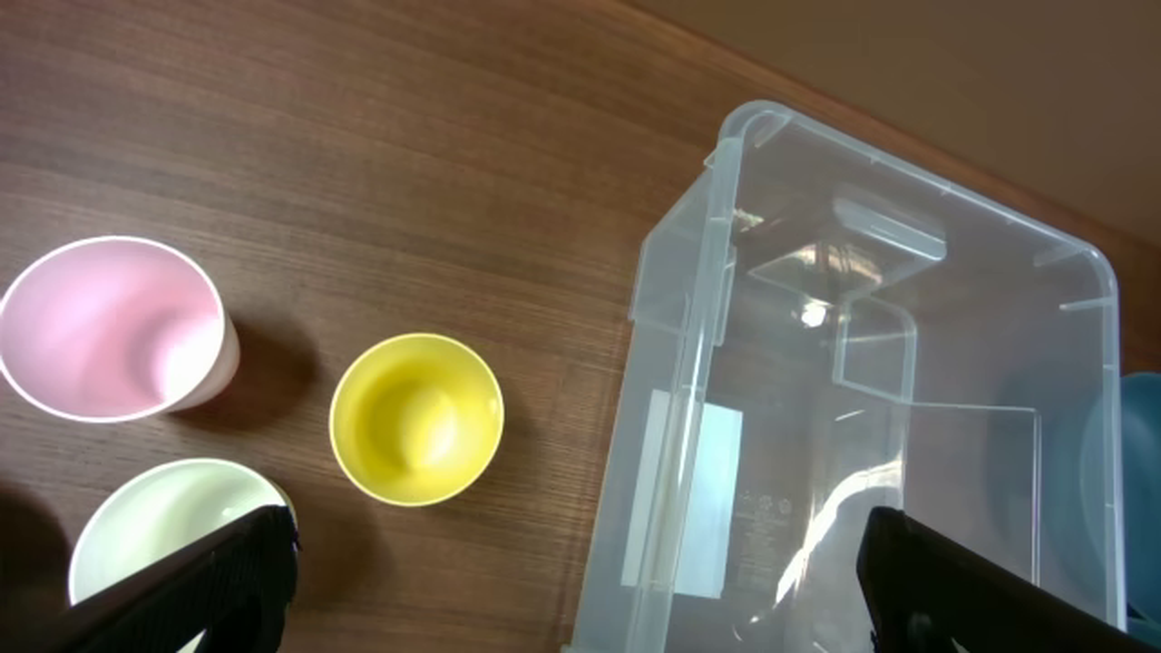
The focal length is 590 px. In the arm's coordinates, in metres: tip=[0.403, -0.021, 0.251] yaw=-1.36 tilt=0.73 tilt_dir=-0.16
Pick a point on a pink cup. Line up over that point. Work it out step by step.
Pink cup: at (118, 338)
Where the gripper would land: (452, 485)
Offset right in the image ~ -0.165 m
Offset up in the image ~ 0.070 m
Image right, in the arm's axes = (cos(yaw), sin(yaw)) = (cos(-1.36), sin(-1.36)) = (0.209, -0.978)
Image up, in the arm's axes = (-sin(yaw), cos(yaw)) = (0.978, 0.209)
Move = offset right * image right + offset up * image up = -0.165 * (0.209, -0.978) + 0.070 * (0.978, 0.209) = (0.034, 0.176) m
Target = tip + move = (0.403, -0.021) + (0.034, 0.176) = (0.437, 0.155) m
Distance to move = sqrt(0.034**2 + 0.176**2) = 0.179 m
Lined up before the move (within 0.02 m)? 0.179 >= 0.02, so no
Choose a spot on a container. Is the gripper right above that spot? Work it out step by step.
Container: at (873, 369)
Where the gripper would land: (452, 485)
Offset right in the image ~ 0.319 m
Offset up in the image ~ 0.080 m
Image right, in the arm's axes = (cos(yaw), sin(yaw)) = (cos(-1.36), sin(-1.36)) = (0.209, -0.978)
Image up, in the arm's axes = (-sin(yaw), cos(yaw)) = (0.978, 0.209)
Move = offset right * image right + offset up * image up = 0.319 * (0.209, -0.978) + 0.080 * (0.978, 0.209) = (0.145, -0.295) m
Target = tip + move = (0.403, -0.021) + (0.145, -0.295) = (0.548, -0.316) m
Distance to move = sqrt(0.145**2 + (-0.295)**2) = 0.329 m
Lined up (within 0.02 m)? 0.329 >= 0.02, so no
